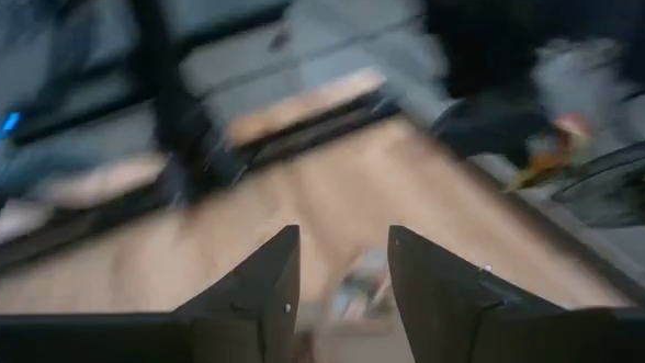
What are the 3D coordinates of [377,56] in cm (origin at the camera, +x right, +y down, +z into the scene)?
(38.3, -86.9, 247.1)

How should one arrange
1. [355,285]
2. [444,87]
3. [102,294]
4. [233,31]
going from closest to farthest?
[444,87] < [355,285] < [102,294] < [233,31]

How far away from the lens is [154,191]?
57.2cm

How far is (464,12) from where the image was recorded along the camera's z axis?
220 millimetres

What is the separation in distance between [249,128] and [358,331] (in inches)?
17.17

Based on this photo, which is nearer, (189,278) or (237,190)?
(189,278)

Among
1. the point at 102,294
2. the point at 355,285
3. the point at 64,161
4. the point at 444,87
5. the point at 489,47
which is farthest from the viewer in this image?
the point at 64,161

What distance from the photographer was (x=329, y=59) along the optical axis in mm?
2525

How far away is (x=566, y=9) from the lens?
0.716 ft

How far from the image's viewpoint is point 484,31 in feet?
0.737

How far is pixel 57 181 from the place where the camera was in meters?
0.653

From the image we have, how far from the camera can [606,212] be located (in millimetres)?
1161

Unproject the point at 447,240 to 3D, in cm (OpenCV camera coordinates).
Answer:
(15.8, 7.5, 45.5)

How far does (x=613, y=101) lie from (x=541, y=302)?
7.624 ft

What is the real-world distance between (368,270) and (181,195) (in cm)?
31.7

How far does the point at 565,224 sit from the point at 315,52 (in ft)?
8.130

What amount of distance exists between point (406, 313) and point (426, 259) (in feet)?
0.065

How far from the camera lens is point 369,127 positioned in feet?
2.099

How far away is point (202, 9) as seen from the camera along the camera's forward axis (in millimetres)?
789

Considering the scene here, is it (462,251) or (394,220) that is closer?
(462,251)

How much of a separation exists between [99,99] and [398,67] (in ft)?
6.347

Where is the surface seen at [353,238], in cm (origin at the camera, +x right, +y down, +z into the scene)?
(4.1, 7.6, 47.5)

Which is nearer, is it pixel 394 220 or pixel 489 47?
pixel 489 47
